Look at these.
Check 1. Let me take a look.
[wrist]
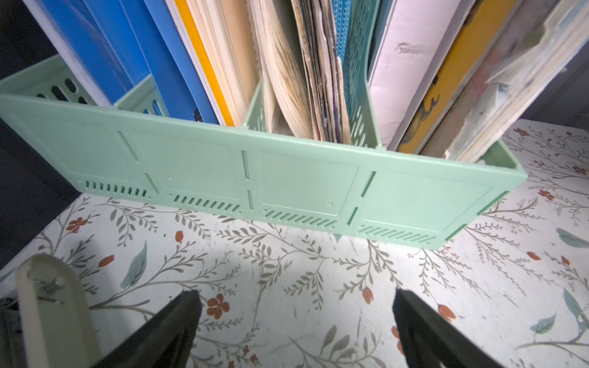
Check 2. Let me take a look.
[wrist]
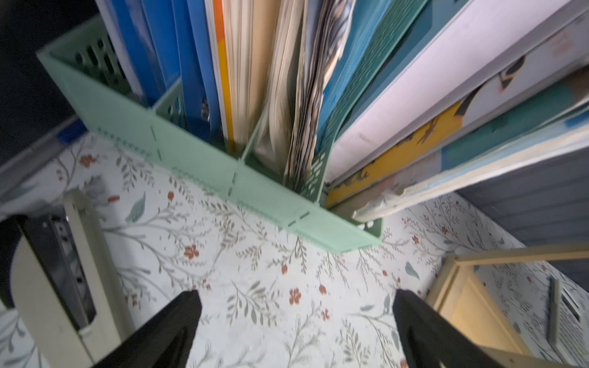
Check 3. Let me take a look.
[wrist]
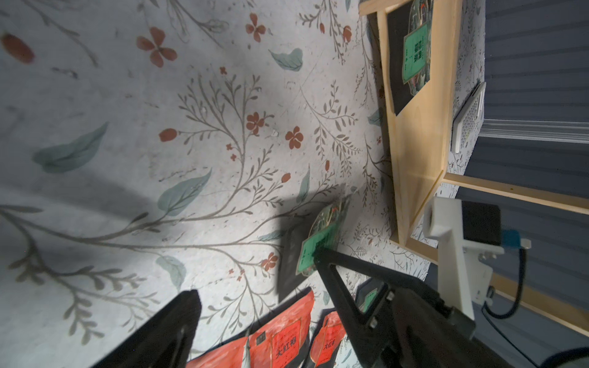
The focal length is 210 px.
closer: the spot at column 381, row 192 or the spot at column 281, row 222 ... the spot at column 281, row 222
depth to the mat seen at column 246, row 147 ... 13.4 centimeters
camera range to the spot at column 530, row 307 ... 23.0 centimeters
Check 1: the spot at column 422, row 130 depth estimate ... 16.8 centimeters
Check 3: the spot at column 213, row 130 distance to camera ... 11.8 centimeters
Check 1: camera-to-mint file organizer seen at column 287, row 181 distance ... 14.6 centimeters
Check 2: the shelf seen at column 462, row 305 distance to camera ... 31.0 centimeters
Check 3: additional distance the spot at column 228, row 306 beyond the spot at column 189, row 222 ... 3.3 centimeters
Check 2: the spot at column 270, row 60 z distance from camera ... 15.5 centimeters
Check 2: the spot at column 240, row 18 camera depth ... 13.4 centimeters
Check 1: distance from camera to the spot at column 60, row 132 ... 13.4 centimeters
